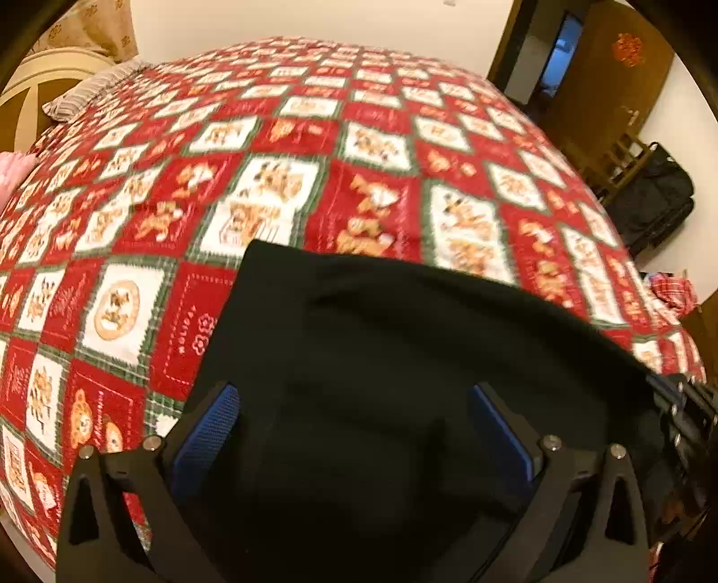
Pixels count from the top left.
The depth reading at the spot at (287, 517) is 11 cm.
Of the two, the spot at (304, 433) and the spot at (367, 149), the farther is the spot at (367, 149).
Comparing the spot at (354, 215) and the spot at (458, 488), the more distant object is the spot at (354, 215).
